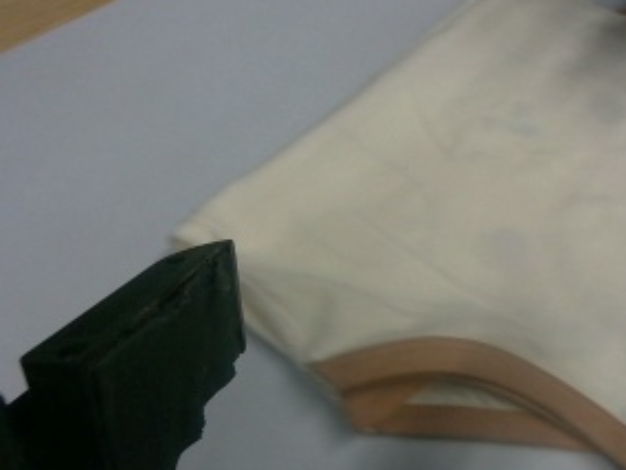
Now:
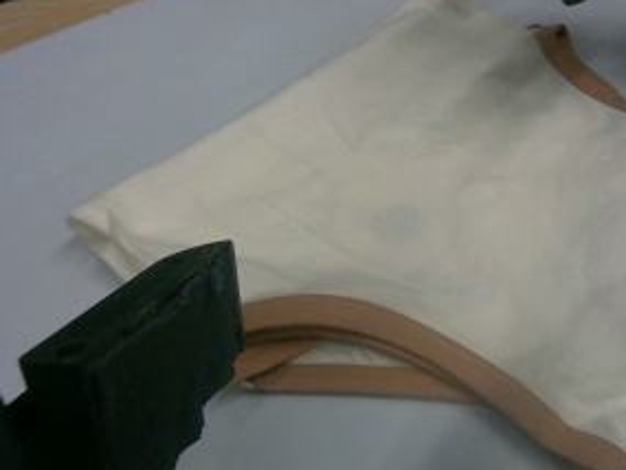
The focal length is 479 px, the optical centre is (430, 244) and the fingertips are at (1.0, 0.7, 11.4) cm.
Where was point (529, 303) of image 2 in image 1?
out of view
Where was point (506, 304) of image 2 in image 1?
[620, 346]
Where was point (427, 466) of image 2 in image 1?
out of view
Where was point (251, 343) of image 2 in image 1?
[370, 387]
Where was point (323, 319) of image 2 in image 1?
[442, 364]
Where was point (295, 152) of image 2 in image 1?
[389, 159]
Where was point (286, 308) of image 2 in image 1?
[406, 352]
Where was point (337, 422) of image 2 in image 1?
[456, 469]
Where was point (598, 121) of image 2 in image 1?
out of view
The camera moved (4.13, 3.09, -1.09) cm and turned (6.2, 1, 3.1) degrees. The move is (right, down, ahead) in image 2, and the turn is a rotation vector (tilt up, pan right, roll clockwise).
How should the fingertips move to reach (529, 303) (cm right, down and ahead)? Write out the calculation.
Match in image 1: out of view, so can't triangulate
Depth by eye ≈ 18.9 cm
Right of the camera = (x - centre x) · depth / focal length = (529 - 430) · 18.9 / 479 = 3.9 cm
Down from the camera = (y - centre y) · depth / focal length = (303 - 244) · 18.9 / 479 = 2.3 cm
From the fingertips = (right, down, depth) - fingertips = (3.9, 2.3, 18.9) - (1.0, 0.7, 11.4) = (2.9, 1.6, 7.5) cm
Between the fingers? no
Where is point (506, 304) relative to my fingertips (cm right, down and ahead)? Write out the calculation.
Match in image 1: (620, 346)
Lens distortion: small
Without the rotation = (620, 346) rotated by (-6.2, -1, -3.1) degrees = (622, 390)
Parallax in x = 622 - 506 = 116 px
Pixels from centre = 622 - 430 = 192 px
Depth = (focal length · move right - pixels from centre · move ahead) / parallax = (479 · 4.13 - 192 · (-1.09)) / 116 = (1978.27 - (-209.28)) / 116 = 2187.55 / 116 = 18.9 cm
Right of the camera = (x - centre x) · depth / focal length = (506 - 430) · 18.9 / 479 = 3.0 cm
Down from the camera = (y - centre y) · depth / focal length = (304 - 244) · 18.9 / 479 = 2.4 cm
From the fingertips = (right, down, depth) - fingertips = (3.0, 2.4, 18.9) - (1.0, 0.7, 11.4) = (2.0, 1.7, 7.5) cm
Between the fingers? no
